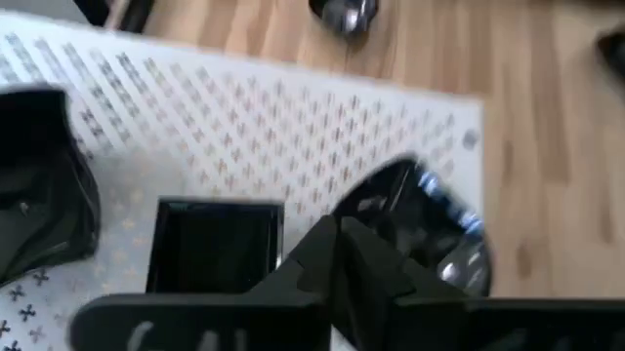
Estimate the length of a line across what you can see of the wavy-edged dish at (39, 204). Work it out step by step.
Real span ≈ 8.2 cm
Edges: (50, 89), (50, 265)
Span in pixels = 265 - 89 = 176 px
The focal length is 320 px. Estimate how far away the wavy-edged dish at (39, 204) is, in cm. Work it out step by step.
Distance from the camera = focal length × real span / span in pixels = 320 × 8.2 / 176 = 14.9 cm
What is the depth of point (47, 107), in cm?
15.0
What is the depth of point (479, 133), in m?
0.205
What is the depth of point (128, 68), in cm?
19.0
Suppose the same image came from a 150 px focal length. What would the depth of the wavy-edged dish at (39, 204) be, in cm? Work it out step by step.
Distance from the camera = focal length × real span / span in pixels = 150 × 8.2 / 176 = 7.0 cm
